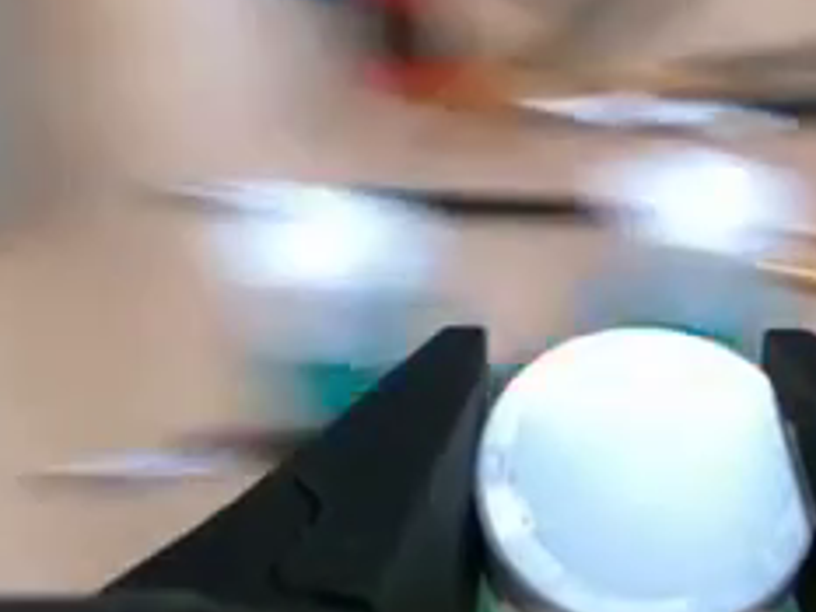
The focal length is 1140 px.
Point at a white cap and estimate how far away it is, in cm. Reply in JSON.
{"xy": [646, 519], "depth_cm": 8.3}
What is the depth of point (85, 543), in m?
0.26
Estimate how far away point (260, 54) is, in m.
0.40
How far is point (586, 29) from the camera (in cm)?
40.6
